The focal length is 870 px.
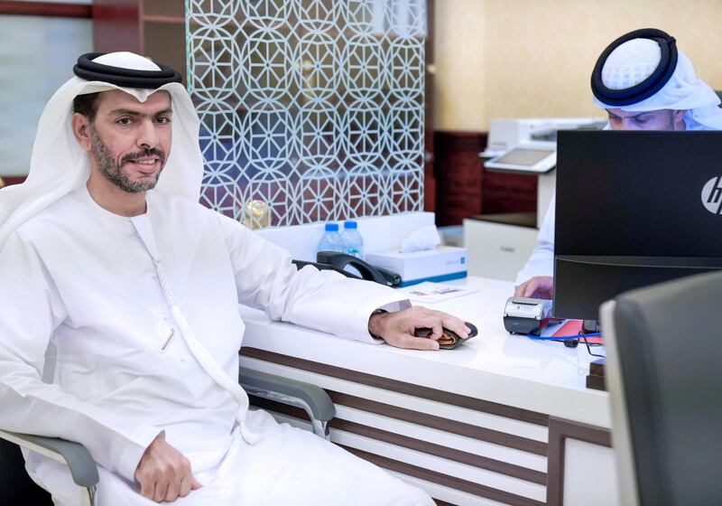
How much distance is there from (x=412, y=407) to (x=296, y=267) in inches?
23.0

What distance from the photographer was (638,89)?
7.11 ft

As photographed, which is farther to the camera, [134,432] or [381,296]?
[381,296]

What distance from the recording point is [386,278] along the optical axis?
2678 millimetres

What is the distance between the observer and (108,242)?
1.96 m

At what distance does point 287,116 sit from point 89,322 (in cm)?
119

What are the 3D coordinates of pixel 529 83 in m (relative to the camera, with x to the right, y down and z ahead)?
(1.21, -1.22, 6.24)

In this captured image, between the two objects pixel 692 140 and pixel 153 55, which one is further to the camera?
pixel 153 55

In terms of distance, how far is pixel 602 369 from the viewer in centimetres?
167

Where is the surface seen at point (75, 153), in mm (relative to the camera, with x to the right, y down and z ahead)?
(-653, -228, 1983)

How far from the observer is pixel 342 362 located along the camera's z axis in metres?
2.08

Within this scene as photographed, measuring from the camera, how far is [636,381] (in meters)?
1.00

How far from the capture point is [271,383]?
7.00ft

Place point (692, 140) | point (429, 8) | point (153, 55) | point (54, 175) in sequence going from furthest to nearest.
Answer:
point (429, 8)
point (153, 55)
point (54, 175)
point (692, 140)

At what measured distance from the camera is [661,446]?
3.32 feet

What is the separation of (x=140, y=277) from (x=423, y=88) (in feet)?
5.17

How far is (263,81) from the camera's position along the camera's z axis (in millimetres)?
2758

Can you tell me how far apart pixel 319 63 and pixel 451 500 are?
151cm

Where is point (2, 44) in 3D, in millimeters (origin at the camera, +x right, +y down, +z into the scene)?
(-1962, -1138, 4746)

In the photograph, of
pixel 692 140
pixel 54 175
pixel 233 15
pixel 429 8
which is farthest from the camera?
pixel 429 8

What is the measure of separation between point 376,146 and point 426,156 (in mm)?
3193

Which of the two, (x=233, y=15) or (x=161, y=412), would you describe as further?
(x=233, y=15)

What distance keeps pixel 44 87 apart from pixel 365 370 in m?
3.65
